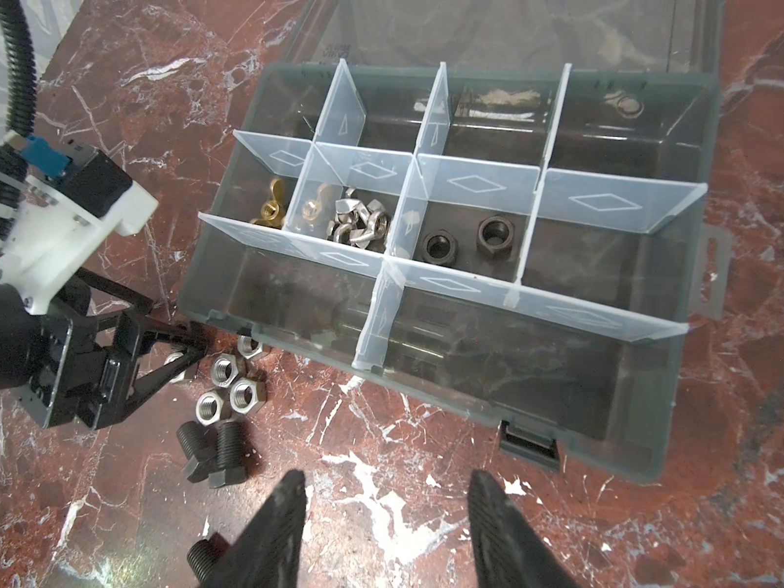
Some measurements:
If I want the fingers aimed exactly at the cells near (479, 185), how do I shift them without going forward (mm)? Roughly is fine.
64 to the right / 51 up

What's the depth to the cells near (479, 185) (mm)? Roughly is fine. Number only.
211

